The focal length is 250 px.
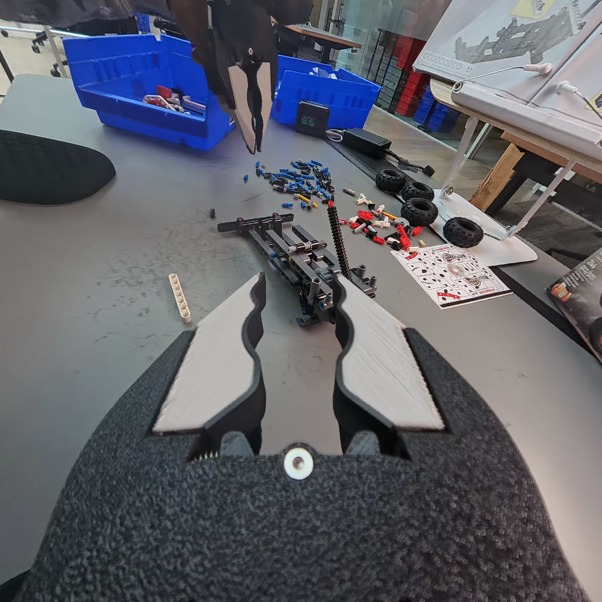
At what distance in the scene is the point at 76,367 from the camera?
17.8 cm

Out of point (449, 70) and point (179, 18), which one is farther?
point (449, 70)

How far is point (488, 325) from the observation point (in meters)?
0.29

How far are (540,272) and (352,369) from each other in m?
0.47

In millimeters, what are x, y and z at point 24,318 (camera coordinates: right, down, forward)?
(-212, 14, 194)

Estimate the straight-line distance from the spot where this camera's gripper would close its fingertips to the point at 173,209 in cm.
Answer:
25.4

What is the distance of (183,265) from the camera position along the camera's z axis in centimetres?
26.1

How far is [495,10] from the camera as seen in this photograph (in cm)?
33.5

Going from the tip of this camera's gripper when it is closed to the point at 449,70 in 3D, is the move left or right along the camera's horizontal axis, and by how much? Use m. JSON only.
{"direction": "right", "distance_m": 0.217}

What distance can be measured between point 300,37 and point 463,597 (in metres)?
3.98

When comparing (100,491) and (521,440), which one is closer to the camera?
(100,491)

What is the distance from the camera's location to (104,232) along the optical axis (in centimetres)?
27.0

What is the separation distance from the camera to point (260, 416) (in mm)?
79

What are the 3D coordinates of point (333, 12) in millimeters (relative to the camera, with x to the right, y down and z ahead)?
(599, -5336, 4665)

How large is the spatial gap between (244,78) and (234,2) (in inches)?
2.36

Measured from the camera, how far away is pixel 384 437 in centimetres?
6.4

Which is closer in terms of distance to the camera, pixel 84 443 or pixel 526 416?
pixel 84 443

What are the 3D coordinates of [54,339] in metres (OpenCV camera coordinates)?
(-0.183, 0.028, 0.188)

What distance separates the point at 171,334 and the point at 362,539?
0.668 ft

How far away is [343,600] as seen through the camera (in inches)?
1.44

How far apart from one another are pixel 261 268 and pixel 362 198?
0.25m

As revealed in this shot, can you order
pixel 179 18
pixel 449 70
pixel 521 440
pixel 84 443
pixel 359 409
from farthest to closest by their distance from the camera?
pixel 449 70 → pixel 179 18 → pixel 521 440 → pixel 84 443 → pixel 359 409

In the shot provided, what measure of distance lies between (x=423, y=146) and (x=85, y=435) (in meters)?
4.27

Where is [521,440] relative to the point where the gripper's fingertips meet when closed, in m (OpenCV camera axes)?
(0.179, 0.127, 0.052)

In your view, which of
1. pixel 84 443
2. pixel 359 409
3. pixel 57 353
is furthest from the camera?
pixel 57 353

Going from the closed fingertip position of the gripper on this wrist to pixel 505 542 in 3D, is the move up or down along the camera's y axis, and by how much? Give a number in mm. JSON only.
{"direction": "down", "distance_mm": 55}

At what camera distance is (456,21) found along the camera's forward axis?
0.37 m
